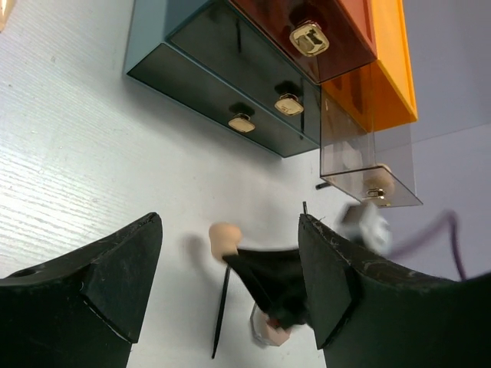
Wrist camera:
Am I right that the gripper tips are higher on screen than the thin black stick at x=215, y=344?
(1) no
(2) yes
(2) yes
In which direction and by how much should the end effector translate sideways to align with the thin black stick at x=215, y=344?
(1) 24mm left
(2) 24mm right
(1) 24mm left
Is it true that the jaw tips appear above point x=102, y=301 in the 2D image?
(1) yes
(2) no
(1) yes
